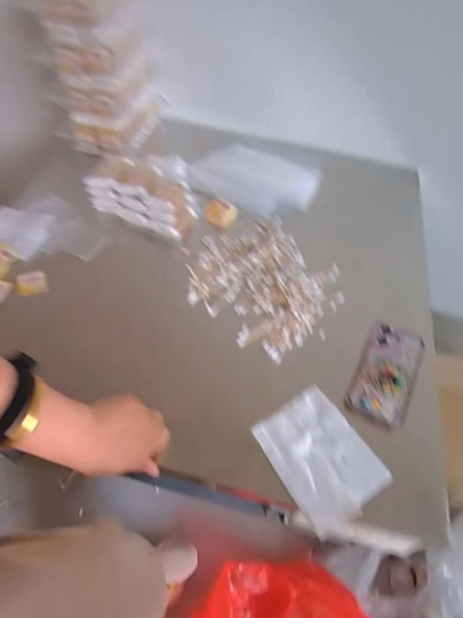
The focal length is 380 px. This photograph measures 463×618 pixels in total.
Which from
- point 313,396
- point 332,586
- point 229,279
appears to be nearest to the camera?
point 313,396

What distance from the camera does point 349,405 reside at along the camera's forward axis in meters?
0.521

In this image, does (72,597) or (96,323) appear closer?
(72,597)

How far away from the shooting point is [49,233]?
0.673m

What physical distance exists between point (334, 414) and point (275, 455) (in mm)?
100

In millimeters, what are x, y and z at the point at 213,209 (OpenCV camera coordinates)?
(-33, -183, 699)

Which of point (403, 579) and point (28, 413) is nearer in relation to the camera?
point (28, 413)

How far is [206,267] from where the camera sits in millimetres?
651

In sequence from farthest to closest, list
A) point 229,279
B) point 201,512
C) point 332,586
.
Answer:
1. point 201,512
2. point 332,586
3. point 229,279

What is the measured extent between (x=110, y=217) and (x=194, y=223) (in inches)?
6.29

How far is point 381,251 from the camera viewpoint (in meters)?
0.772

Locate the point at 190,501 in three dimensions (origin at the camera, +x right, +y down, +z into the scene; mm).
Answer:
(-89, 423, 839)

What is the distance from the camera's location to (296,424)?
0.499m

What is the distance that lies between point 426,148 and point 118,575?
4.116 feet

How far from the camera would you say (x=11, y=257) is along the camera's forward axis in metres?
0.628

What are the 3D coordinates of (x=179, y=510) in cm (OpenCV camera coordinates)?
(-11.3, 44.1, 83.2)

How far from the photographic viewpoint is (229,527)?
80.9 centimetres

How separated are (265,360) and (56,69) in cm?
70.5

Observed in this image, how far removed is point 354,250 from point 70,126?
65.4 cm

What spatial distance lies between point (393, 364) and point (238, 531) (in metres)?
0.517

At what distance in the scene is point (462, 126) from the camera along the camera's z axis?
42.54 inches

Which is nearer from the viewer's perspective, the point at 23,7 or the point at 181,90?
the point at 23,7

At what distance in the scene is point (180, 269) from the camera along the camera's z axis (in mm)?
730
